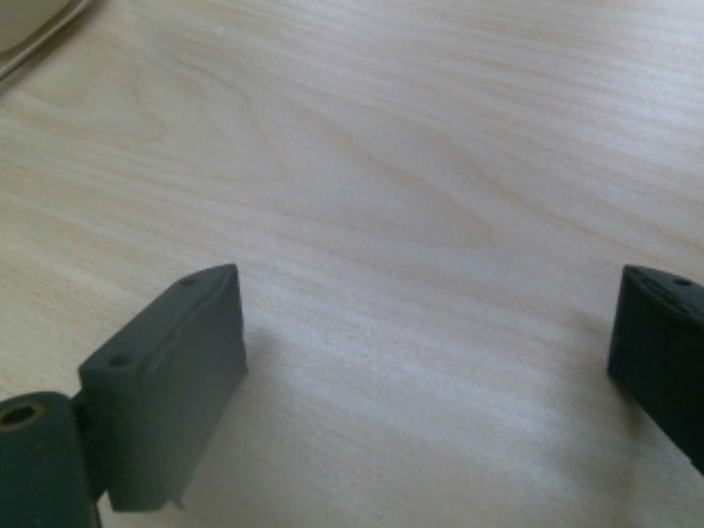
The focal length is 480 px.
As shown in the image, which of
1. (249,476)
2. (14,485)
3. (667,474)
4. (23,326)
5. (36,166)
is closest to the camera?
(14,485)

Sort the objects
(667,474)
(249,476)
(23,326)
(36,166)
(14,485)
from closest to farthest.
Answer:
(14,485) < (667,474) < (249,476) < (23,326) < (36,166)

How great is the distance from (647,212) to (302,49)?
0.142m

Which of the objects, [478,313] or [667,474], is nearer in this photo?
[667,474]

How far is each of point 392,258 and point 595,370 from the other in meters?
0.064

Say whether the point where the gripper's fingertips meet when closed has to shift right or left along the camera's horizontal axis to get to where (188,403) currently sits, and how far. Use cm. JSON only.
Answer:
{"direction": "left", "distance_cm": 4.4}

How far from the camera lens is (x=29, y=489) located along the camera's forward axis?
52mm

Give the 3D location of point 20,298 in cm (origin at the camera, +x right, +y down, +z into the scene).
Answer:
(-10.2, 1.1, 15.6)

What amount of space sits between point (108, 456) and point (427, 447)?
75 mm

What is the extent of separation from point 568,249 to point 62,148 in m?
0.181

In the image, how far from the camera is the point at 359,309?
0.456ft

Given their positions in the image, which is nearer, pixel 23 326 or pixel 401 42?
pixel 23 326

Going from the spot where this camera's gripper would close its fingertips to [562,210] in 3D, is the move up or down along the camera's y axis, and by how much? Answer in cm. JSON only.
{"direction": "up", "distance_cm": 2.3}

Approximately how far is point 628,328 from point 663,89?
121 millimetres

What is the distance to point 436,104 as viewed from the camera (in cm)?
17.2

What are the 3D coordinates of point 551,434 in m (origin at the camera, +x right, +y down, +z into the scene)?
(0.050, 0.043, 0.117)

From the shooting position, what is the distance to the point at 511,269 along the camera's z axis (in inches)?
5.47

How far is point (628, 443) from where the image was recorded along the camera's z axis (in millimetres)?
113

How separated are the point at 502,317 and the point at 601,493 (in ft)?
0.161

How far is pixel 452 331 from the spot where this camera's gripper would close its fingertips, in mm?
27

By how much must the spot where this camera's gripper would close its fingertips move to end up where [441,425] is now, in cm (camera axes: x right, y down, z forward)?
(0.6, 3.5, 1.0)

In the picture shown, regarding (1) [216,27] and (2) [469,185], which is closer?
(2) [469,185]

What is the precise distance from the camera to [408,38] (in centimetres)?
19.0

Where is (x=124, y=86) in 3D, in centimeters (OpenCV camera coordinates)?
(-9.0, -7.0, 19.5)

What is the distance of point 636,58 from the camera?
0.172 m

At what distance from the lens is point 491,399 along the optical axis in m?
0.123

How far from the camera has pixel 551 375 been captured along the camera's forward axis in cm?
12.4
